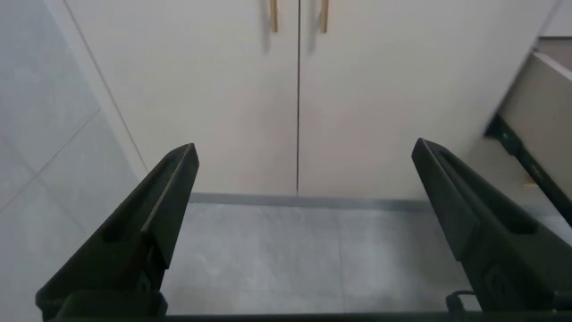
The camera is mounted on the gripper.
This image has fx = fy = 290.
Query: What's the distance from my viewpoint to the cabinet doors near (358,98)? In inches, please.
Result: Looks like 24.6 in.
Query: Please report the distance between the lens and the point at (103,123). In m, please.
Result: The camera is 0.677 m from the point at (103,123).
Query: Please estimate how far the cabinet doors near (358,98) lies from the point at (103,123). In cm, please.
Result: approx 58.6 cm
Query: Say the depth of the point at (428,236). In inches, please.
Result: 35.3 in.
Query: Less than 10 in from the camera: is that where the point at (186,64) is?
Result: No
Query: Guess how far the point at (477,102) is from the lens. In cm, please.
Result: The camera is 61.1 cm from the point at (477,102).
